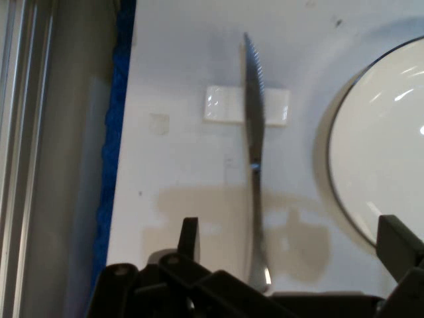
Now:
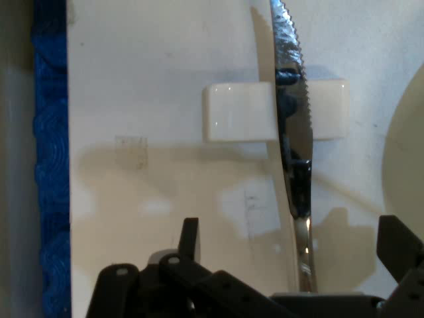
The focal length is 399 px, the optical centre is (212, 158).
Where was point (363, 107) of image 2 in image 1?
[302, 109]
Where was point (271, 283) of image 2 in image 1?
[235, 216]
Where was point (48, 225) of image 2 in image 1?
[105, 193]
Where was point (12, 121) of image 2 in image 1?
[92, 116]
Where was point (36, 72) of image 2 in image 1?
[113, 80]
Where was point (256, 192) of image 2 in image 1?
[232, 157]
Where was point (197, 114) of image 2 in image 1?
[201, 104]
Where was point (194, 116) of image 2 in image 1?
[199, 105]
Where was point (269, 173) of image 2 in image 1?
[241, 145]
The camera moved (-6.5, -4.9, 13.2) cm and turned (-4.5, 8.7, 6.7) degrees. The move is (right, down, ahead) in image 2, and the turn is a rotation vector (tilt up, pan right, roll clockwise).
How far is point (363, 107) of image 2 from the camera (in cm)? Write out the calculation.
Match in image 1: (302, 109)
Lens distortion: small
Corrected for the turn = (302, 109) rotated by (4.5, -8.7, -6.7) degrees = (233, 72)
Parallax in x = 233 - 363 = -130 px
Pixels from centre = 233 - 212 = 21 px
Depth = (focal length * move right - pixels from centre * move ahead) / parallax = (399 * (-6.5) - 21 * 13.2) / (-130) = (-2593.5 - 277.2) / (-130) = -2870.7 / (-130) = 22.1 cm
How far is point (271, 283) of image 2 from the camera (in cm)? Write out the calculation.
Match in image 1: (235, 216)
Lens distortion: small
Corrected for the turn = (235, 216) rotated by (4.5, -8.7, -6.7) degrees = (179, 185)
Parallax in y = 185 - 283 = -98 px
Pixels from centre = 185 - 158 = 27 px
Depth = (focal length * move down - pixels from centre * move ahead) / parallax = (399 * (-4.9) - 27 * 13.2) / (-98) = (-1955.1 - 356.4) / (-98) = -2311.5 / (-98) = 23.6 cm
